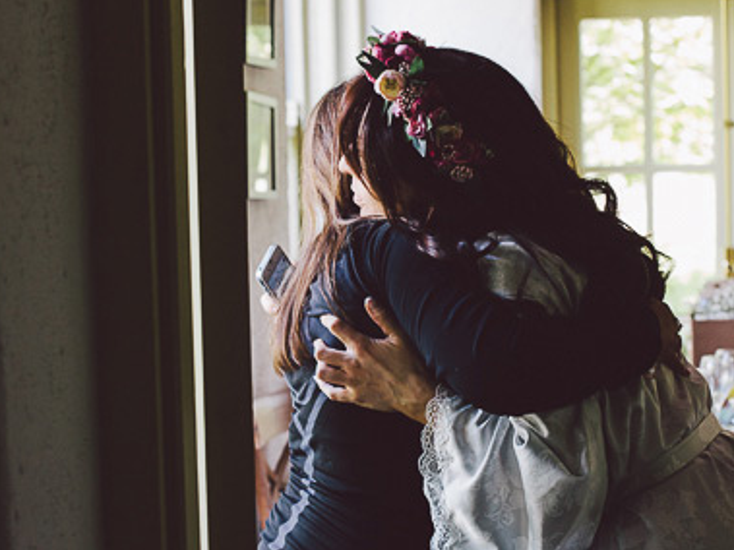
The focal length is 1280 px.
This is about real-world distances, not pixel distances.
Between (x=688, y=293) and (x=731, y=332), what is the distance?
1.84 meters

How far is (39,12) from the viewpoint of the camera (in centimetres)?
91

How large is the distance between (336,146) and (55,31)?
0.66 metres

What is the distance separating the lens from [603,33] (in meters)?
5.43

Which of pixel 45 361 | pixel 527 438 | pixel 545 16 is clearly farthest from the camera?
pixel 545 16

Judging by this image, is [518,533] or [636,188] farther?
[636,188]

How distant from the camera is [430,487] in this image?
1.41 metres

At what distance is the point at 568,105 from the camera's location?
5.45 meters

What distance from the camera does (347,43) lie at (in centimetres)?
532

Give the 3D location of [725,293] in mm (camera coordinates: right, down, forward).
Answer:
(1042, 53, 3777)

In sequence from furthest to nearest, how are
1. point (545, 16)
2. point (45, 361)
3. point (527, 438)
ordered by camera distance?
point (545, 16) > point (527, 438) > point (45, 361)

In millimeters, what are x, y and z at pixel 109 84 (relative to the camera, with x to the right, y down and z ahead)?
(-195, -145, 965)

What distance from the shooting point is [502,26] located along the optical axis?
5282 mm

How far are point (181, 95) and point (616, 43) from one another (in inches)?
183

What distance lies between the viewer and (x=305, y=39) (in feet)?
15.6

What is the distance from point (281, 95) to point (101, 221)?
329 centimetres

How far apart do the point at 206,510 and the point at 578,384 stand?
48 centimetres

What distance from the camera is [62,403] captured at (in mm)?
939

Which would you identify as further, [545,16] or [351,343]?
[545,16]

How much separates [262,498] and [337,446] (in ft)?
7.13

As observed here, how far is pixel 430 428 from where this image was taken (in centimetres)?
142

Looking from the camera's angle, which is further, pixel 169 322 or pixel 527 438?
pixel 527 438

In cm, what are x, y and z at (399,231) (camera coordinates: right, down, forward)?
(4, -5, 144)
